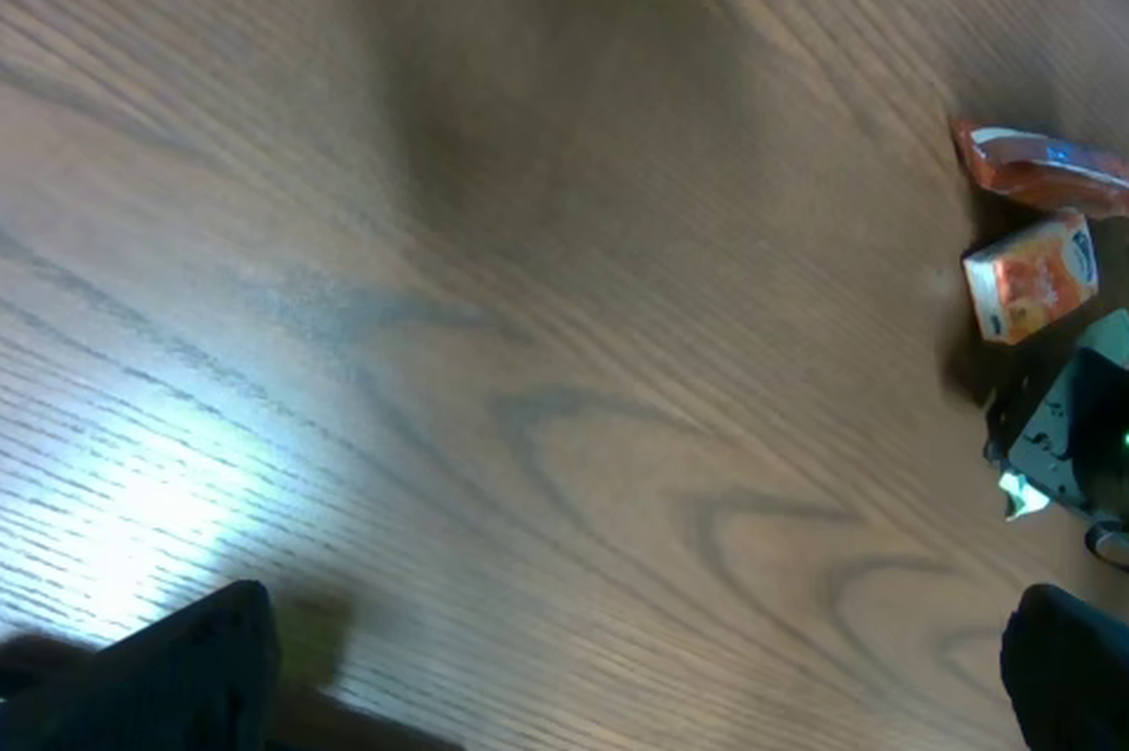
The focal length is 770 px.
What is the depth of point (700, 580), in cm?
39.8
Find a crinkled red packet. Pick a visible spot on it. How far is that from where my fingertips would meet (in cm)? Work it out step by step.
Where the fingertips would meet: pixel (630, 625), depth ≈ 9.5 cm
Crinkled red packet: pixel (1043, 170), depth ≈ 41.3 cm
Ahead = object depth − fingertip depth = 41.3 − 9.5 = 31.8 cm
Right of the fingertips ≈ 22.2 cm
Down from the fingertips ≈ -13.5 cm
Distance = √(ahead² + right² + down²) = √(31.8² + 22.2² + (-13.5)²) = 41.1 cm
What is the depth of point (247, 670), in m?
0.09
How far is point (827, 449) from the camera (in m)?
0.42
